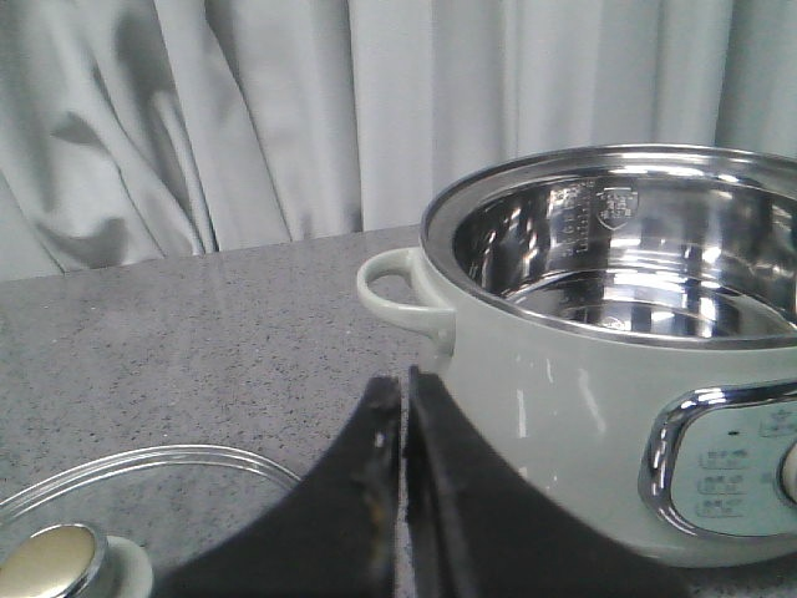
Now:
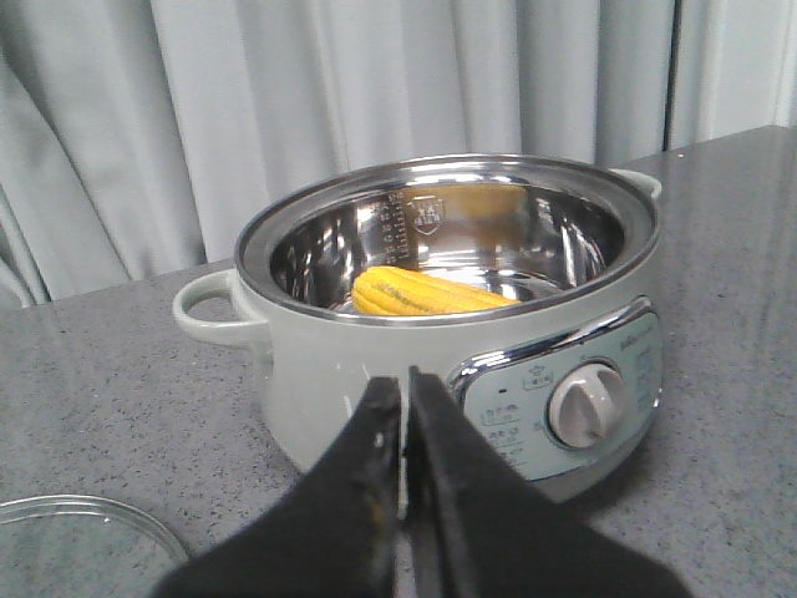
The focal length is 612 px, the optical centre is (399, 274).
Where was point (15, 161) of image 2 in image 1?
[203, 115]
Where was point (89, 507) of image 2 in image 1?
[249, 463]
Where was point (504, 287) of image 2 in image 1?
[705, 301]
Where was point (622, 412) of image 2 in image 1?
out of view
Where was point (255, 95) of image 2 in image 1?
[434, 64]
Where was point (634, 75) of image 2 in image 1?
out of view
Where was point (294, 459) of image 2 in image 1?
hidden
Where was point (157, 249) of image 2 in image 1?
[318, 213]
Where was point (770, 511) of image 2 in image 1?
out of view
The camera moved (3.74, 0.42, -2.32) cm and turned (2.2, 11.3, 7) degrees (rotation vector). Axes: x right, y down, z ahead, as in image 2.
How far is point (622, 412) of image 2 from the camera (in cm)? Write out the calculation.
Same point in image 1: out of view, so can't triangulate
Depth by eye ~ 28.6 cm
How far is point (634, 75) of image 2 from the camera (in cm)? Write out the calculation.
Same point in image 1: out of view, so can't triangulate
Depth by eye ~ 80.4 cm
